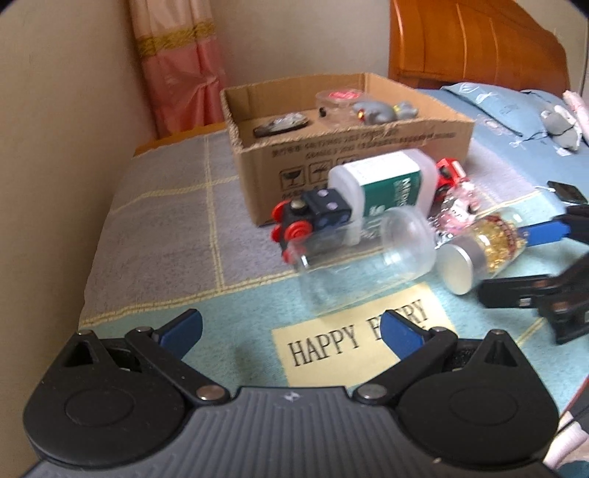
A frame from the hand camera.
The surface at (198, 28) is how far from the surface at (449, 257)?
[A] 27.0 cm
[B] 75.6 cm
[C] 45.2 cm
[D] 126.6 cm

[B]

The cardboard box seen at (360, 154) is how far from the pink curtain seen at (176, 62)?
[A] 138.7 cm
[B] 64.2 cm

[B]

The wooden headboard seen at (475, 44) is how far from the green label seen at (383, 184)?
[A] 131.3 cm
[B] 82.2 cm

[A]

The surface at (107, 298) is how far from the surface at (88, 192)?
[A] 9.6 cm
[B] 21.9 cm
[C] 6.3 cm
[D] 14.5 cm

[B]

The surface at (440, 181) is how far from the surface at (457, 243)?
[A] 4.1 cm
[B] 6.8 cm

[B]

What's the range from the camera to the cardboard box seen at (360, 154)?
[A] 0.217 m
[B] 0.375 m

[A]

